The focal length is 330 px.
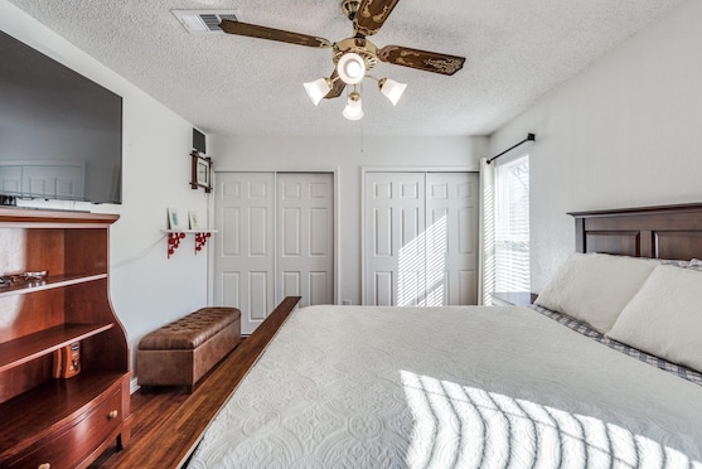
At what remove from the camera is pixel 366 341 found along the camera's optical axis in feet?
5.00

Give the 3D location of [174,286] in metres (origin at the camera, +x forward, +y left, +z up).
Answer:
(3.16, 1.64, -0.49)

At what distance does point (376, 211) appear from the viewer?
3938mm

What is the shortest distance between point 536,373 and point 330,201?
3.14 metres

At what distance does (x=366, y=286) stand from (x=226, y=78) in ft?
8.34

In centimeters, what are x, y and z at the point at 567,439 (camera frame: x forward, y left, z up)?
(78, -53, -50)

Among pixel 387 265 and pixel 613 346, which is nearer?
pixel 613 346

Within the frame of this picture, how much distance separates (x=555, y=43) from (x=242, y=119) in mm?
2654

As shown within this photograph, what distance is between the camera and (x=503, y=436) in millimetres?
800

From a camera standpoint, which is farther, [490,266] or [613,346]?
[490,266]

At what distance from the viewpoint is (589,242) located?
2.12 metres

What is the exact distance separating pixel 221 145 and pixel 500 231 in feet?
10.9

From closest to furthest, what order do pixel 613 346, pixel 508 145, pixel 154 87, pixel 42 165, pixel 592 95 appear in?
pixel 613 346 → pixel 42 165 → pixel 592 95 → pixel 154 87 → pixel 508 145

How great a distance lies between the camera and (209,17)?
173 centimetres

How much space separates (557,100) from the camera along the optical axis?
2.48 meters

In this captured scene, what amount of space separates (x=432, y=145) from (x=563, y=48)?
6.42 ft

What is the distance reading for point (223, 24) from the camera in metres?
1.41

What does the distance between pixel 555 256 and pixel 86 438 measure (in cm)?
314

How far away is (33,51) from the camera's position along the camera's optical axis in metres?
1.62

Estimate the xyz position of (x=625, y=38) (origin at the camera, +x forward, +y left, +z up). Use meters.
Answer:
(1.82, -1.55, 1.11)

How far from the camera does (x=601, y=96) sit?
2042mm

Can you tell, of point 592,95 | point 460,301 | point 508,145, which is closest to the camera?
point 592,95
